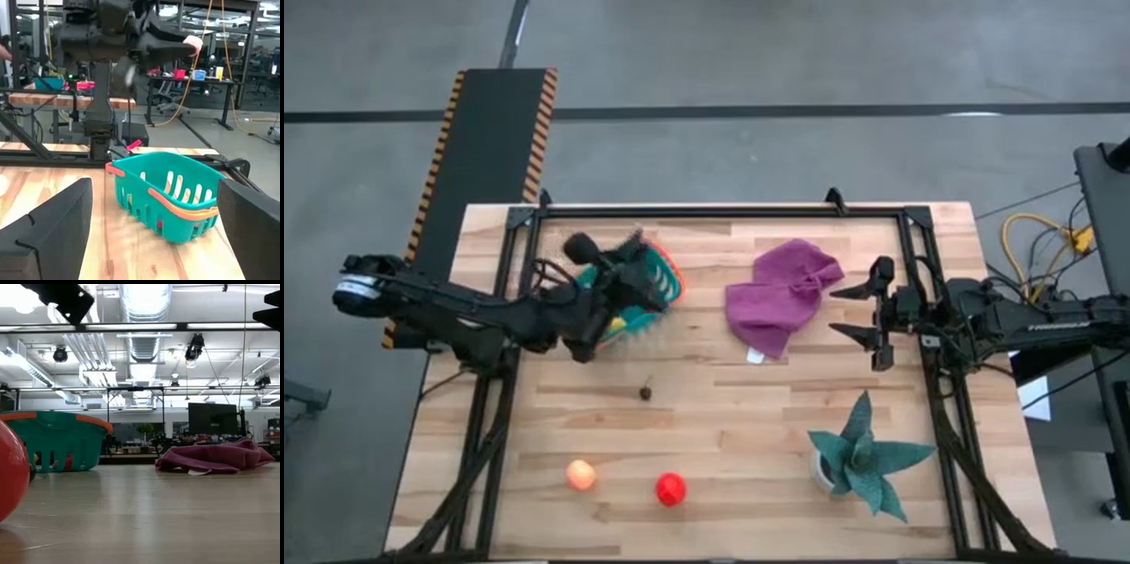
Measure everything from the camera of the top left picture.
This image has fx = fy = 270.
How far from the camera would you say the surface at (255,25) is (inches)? 185.3 in.
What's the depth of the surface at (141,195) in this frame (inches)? 19.0 in.
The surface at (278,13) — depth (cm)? 468.6 cm.
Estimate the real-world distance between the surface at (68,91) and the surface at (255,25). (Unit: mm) 4122 mm.
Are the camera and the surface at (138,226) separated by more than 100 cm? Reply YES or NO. NO.
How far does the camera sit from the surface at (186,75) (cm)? 452.4 cm.
